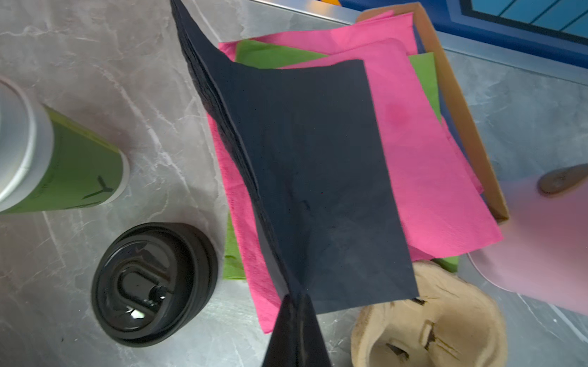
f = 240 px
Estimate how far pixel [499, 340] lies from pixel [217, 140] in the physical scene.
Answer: 25.8 cm.
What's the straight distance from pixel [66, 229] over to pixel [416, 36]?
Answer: 40.1 cm.
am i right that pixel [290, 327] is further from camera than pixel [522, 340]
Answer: No.
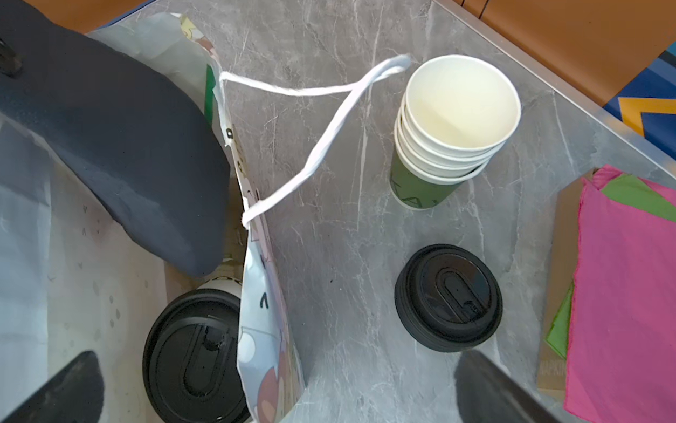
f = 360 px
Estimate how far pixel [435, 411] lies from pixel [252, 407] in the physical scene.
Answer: 29.3 cm.
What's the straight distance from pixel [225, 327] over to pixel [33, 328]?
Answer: 10.8 cm.
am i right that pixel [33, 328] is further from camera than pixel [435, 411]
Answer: No.
